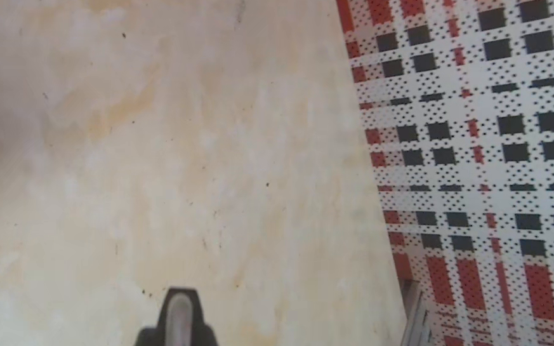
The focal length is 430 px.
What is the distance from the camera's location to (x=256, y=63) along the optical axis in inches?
12.43

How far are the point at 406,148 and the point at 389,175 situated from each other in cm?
4.2

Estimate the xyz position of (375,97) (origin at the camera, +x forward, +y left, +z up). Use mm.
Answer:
(571, -116, 92)

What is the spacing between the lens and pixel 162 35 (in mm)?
227

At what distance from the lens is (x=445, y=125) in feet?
1.828

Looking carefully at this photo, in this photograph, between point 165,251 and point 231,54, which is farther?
point 231,54

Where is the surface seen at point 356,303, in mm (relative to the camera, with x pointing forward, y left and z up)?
(459, -68, -111)

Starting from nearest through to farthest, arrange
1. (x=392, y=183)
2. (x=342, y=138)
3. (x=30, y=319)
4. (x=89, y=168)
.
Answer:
(x=30, y=319) → (x=89, y=168) → (x=342, y=138) → (x=392, y=183)

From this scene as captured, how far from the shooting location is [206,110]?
0.261 metres

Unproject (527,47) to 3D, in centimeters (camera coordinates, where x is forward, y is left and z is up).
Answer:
(49.2, -24.3, 12.4)

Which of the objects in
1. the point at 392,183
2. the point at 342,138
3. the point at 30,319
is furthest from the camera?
the point at 392,183

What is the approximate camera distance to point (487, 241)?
1.970 ft

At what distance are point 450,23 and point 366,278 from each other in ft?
0.883

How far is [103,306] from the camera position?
0.616ft

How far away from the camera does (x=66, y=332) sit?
0.561ft

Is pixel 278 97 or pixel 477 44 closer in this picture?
pixel 278 97

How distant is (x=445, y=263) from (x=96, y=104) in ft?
1.803

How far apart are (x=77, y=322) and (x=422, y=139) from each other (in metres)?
0.481

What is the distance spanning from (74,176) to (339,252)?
29.9cm

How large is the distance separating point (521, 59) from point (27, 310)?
50.7 cm

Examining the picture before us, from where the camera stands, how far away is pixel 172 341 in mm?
89

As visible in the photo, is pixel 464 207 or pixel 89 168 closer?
pixel 89 168

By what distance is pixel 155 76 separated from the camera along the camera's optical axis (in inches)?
8.69
